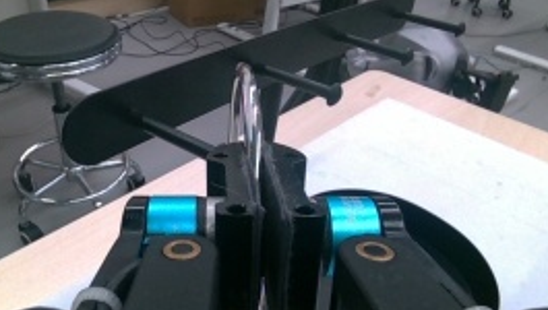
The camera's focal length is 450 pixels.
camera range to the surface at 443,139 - 21.0 in.
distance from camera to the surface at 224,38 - 96.9 in.
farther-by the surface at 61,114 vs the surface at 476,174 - 23.4 in.
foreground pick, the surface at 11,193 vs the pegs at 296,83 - The pegs at 296,83.
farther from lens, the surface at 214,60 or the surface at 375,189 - The surface at 375,189.
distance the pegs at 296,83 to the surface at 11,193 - 53.0 in.
